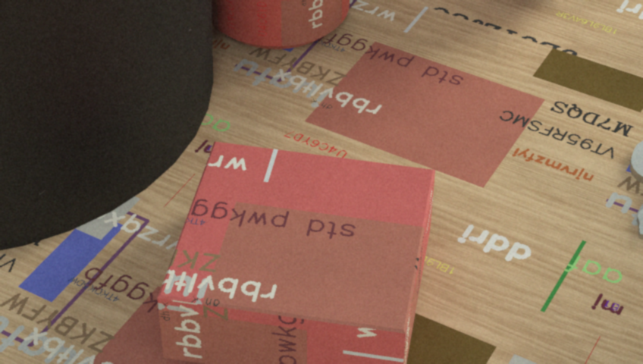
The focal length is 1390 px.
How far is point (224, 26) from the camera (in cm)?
56.8
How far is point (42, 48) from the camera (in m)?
0.44
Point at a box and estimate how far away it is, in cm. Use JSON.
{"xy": [297, 260], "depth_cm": 44.2}
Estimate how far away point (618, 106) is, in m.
0.55
